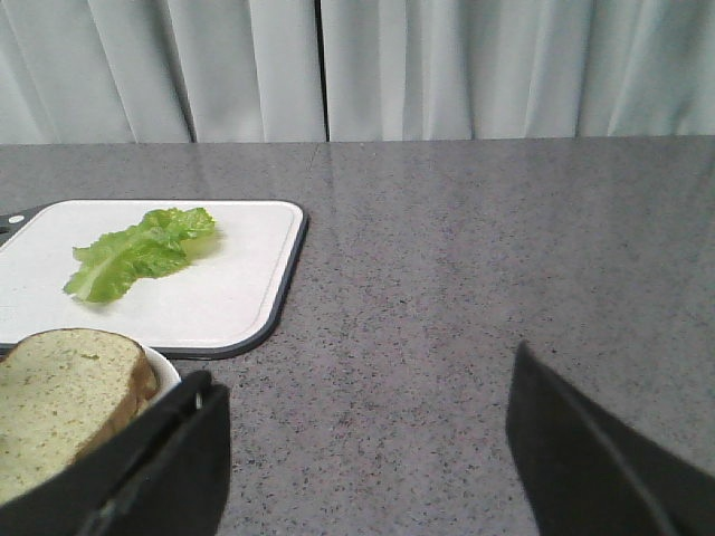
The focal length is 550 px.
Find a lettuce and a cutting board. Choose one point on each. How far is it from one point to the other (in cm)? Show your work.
Lettuce: at (148, 250), depth ~ 52.4 cm
Cutting board: at (215, 309), depth ~ 46.7 cm
Difference across the image ~ 9.2 cm
Depth difference = 52.4 - 46.7 = 5.7 cm
Total distance = sqrt(difference across the image**2 + depth difference**2) = sqrt(9.2**2 + 5.7**2) = 10.8 cm
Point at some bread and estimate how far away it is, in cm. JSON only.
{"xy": [75, 385], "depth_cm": 35.2}
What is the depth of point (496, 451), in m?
0.347
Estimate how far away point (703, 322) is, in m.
0.435
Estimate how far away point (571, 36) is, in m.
0.670
